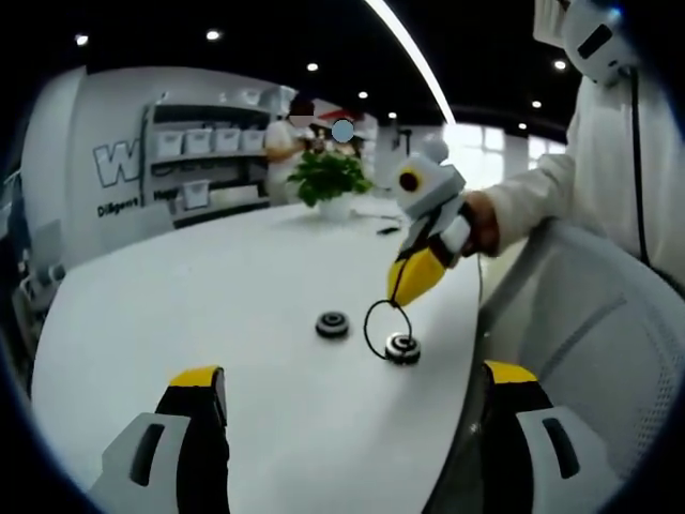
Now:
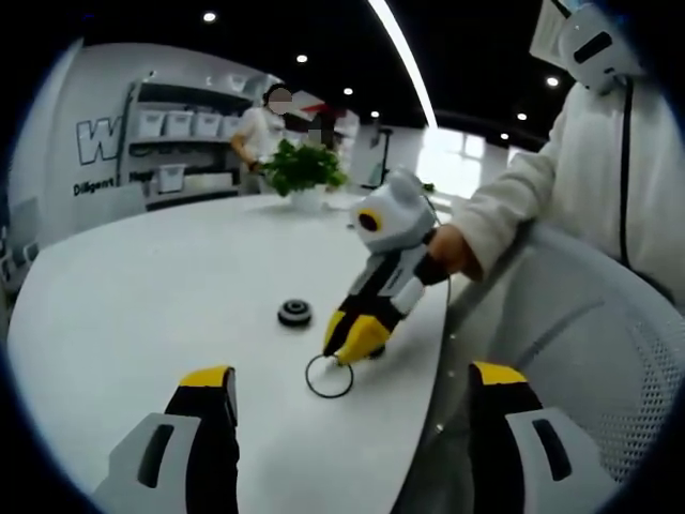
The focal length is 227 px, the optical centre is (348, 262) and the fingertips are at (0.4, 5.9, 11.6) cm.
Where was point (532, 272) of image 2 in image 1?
[557, 272]
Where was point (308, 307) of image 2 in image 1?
[345, 319]
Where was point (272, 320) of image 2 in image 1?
[309, 333]
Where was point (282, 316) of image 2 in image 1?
[319, 328]
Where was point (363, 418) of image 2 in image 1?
[398, 424]
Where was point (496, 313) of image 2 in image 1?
[525, 315]
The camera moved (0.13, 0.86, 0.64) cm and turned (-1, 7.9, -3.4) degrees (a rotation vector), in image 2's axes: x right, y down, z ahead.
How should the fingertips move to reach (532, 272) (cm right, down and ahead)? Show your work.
Match in image 1: (557, 272)
Lens distortion: too large to triangulate
Depth ≈ 21.0 cm
Right of the camera ≈ 22.4 cm
Down from the camera ≈ 1.2 cm
From the fingertips = (right, down, depth) - fingertips = (22.4, 1.2, 21.0) - (0.4, 5.9, 11.6) = (22.0, -4.7, 9.4) cm
Would the fingertips close on that exact spot? no
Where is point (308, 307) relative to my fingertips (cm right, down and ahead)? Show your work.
Match in image 1: (345, 319)
Lens distortion: small
Corrected for the turn = (345, 319) rotated by (1, -7.9, 3.4) degrees = (310, 314)
Disparity in y = 314 - 307 = 7 px, too small to triangulate
Depth ≈ 28.0 cm
Right of the camera ≈ -5.0 cm
Down from the camera ≈ 5.7 cm
From the fingertips = (right, down, depth) - fingertips = (-5.0, 5.7, 28.0) - (0.4, 5.9, 11.6) = (-5.4, -0.2, 16.4) cm
Would the fingertips close on that exact spot? no
